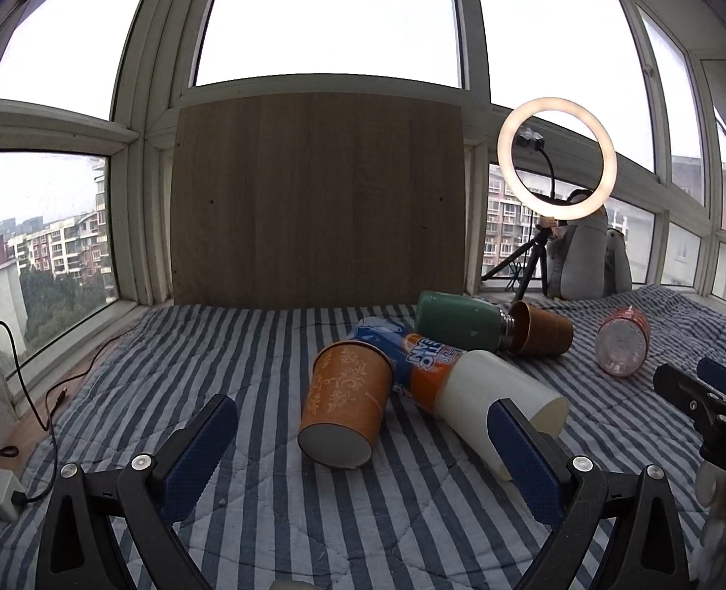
Prompt: At what distance from the camera does pixel column 224, row 277 appear, in metres?
Response: 0.508 m

Prompt: Distance of pixel column 242, row 95 relative to pixel column 331, row 447, in metres?
Response: 0.615 m

Prompt: More than 0.3 m between the camera and pixel column 350, row 227?
Response: Yes

Prompt: Who's farther from the camera here, pixel column 242, row 95 or pixel column 331, row 447?
Response: Pixel column 242, row 95

Prompt: Give the depth of pixel column 552, row 240 relative to the camera. I need it in metres.
Response: 0.635 m

Prompt: Guess how far pixel column 406, row 297 is from the lens. I need it in metres.
Response: 0.555 m

